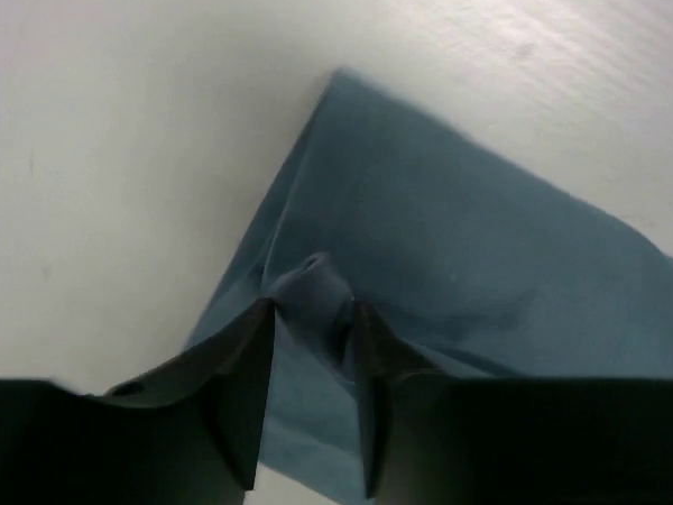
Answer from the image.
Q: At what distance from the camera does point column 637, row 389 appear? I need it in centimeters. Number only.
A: 3.5
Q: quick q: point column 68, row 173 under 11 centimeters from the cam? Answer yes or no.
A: no
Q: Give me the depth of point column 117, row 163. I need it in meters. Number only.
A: 0.215
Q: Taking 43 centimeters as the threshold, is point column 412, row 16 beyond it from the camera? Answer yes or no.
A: no
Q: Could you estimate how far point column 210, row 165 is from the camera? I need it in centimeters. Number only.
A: 21.0
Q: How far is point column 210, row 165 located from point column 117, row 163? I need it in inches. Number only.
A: 1.9
